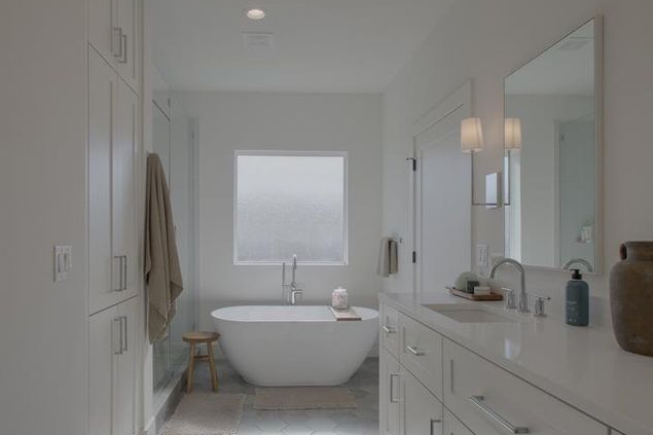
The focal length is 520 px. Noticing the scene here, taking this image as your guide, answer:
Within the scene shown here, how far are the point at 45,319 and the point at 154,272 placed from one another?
3.99 ft

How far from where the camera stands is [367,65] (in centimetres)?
421

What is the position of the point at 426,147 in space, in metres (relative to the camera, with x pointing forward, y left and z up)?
(3.73, -0.70, 0.50)

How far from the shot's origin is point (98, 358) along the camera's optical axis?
2.11 metres

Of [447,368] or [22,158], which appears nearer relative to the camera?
[22,158]

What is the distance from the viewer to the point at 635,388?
1.10 meters

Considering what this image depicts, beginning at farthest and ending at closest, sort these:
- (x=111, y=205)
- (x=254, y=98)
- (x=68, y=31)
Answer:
(x=254, y=98), (x=111, y=205), (x=68, y=31)

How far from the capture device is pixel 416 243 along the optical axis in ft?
13.0

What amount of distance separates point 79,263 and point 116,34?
43.0 inches

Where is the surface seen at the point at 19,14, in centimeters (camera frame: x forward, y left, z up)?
(136, 86, 56)

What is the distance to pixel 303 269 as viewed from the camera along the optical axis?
5.02 metres

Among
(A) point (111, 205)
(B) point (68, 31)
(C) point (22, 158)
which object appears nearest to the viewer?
(C) point (22, 158)

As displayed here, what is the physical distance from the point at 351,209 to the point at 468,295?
8.46 feet

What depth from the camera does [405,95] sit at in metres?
4.22

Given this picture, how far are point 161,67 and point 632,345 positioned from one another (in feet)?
12.3

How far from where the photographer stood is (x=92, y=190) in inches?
78.7

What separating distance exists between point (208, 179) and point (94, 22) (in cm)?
293

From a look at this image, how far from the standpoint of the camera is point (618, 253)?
1720mm

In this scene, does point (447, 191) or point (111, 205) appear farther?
point (447, 191)

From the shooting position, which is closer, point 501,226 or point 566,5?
point 566,5

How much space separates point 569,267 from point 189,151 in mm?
3663

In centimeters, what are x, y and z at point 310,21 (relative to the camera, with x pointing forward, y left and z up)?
(329, 11, 126)

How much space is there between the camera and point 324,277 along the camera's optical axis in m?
5.04
